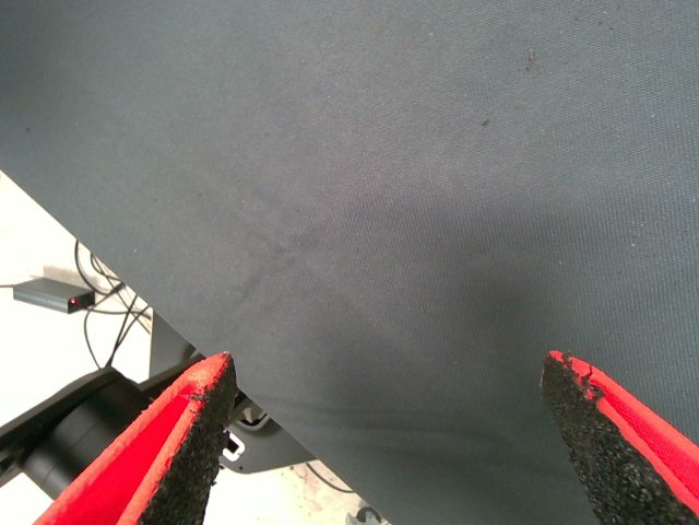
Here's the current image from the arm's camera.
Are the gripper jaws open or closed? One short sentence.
The jaws are open, with a wide gap between them.
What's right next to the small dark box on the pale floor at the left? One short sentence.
Some loose black cables are next to the box.
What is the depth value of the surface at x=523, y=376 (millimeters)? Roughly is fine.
Looks like 161 mm.
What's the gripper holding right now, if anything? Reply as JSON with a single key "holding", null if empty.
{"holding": null}
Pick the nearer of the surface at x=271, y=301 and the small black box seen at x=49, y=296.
That would be the surface at x=271, y=301.
